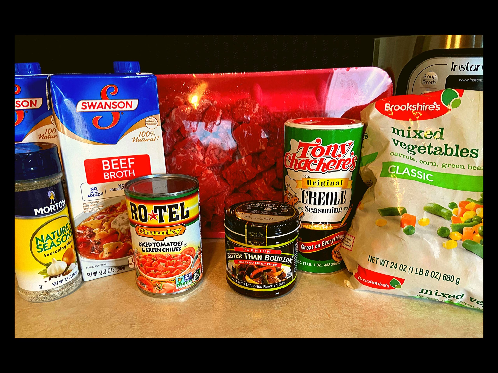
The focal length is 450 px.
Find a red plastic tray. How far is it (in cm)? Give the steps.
Location: (277, 99)
Edge pixels: (161, 117), (390, 81)
Size in pixels = √((390 - 161)² + (117 - 81)²) = 232 px
Actual size ≈ 30.5 cm
Depth = focal length × actual size / size in pixels = 450 × 30.5 / 232 = 59.2 cm
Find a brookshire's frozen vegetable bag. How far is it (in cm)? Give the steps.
Location: (421, 199)
Edge pixels: (415, 296), (428, 93)
Size in pixels = √((428 - 415)² + (296 - 93)²) = 203 px
Actual size ≈ 22.6 cm
Depth = focal length × actual size / size in pixels = 450 × 22.6 / 203 = 50.1 cm
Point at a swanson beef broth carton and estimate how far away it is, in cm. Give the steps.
Location: (106, 158)
Edge pixels: (100, 276), (115, 62)
Size in pixels = √((115 - 100)² + (276 - 62)²) = 215 px
Actual size ≈ 24.9 cm
Depth = focal length × actual size / size in pixels = 450 × 24.9 / 215 = 52.1 cm
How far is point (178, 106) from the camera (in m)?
0.589
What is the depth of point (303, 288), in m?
0.533
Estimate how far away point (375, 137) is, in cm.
52.3
